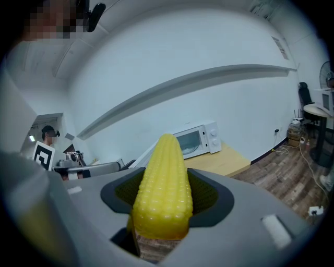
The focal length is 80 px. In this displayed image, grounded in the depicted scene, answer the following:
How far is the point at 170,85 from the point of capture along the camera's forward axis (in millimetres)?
894

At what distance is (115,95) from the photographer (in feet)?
2.867

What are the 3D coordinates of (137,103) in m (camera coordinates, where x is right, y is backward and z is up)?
(-0.402, -1.009, 0.380)

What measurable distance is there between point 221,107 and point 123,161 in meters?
1.703

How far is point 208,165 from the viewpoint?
477 millimetres

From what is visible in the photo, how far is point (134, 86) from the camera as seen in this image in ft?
2.662

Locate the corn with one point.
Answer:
(163,183)

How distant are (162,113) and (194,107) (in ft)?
1.322

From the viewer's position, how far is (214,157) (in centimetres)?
53.4

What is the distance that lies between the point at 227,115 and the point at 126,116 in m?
1.375

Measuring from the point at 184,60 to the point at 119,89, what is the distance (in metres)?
0.853

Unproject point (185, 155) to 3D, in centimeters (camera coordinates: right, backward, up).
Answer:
(16.4, -64.9, -21.0)

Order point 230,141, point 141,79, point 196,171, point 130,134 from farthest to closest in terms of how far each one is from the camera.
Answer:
point 130,134, point 230,141, point 141,79, point 196,171

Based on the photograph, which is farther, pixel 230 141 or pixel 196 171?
pixel 230 141

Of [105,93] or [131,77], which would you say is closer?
[131,77]

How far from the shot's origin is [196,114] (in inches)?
35.58

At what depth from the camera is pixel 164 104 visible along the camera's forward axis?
95.1 centimetres

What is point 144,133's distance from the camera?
3.503 feet
